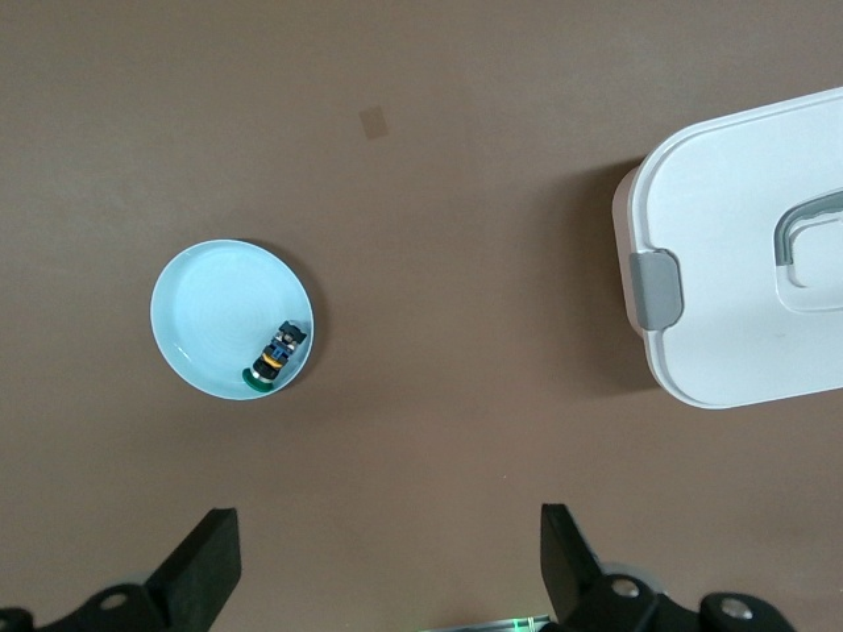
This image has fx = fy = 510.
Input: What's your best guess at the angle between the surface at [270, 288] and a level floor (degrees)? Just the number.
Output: 3
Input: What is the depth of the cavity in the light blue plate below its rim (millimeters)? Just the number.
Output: 15
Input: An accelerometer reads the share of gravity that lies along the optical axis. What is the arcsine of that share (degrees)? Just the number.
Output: 77
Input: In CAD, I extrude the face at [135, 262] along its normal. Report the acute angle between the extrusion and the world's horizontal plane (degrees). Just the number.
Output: 90
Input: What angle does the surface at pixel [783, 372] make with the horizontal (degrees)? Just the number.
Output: 3
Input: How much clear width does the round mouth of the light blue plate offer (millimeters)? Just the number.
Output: 176
